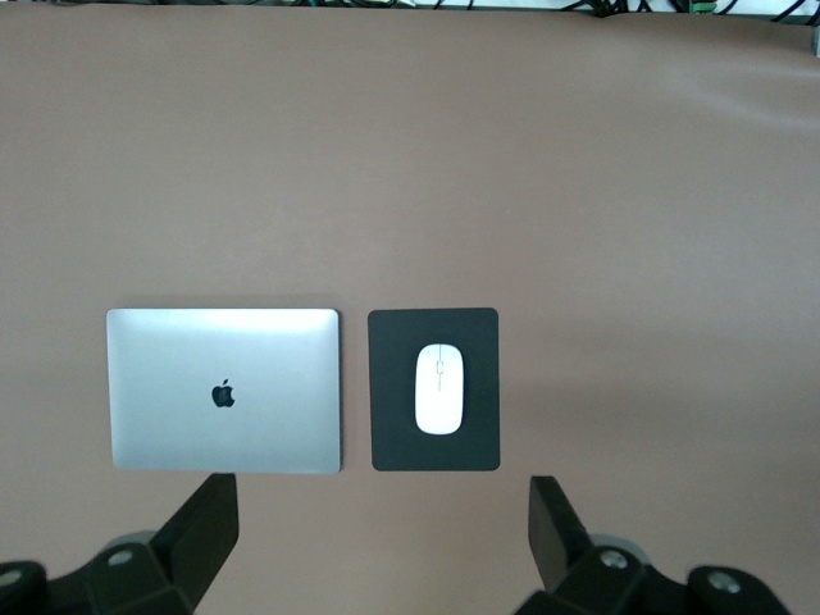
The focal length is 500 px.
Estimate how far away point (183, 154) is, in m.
0.628
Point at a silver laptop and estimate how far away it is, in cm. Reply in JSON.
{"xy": [218, 390], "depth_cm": 63.5}
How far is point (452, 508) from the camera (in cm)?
63.9
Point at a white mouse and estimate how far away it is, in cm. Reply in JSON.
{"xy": [440, 364], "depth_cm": 62.3}
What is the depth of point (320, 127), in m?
0.619
